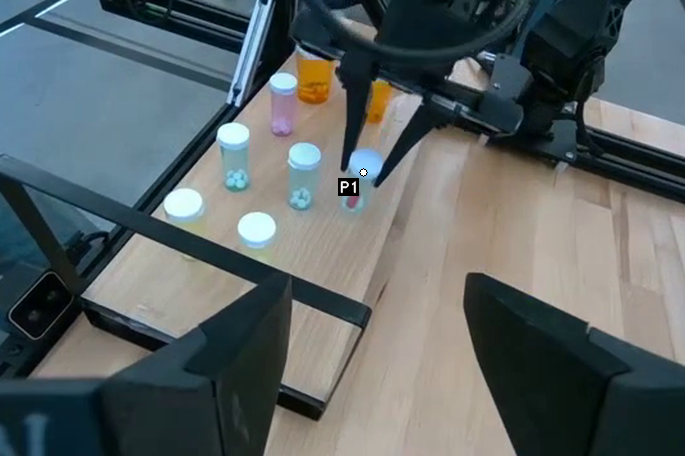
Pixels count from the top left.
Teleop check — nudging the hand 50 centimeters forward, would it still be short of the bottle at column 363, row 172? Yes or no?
no

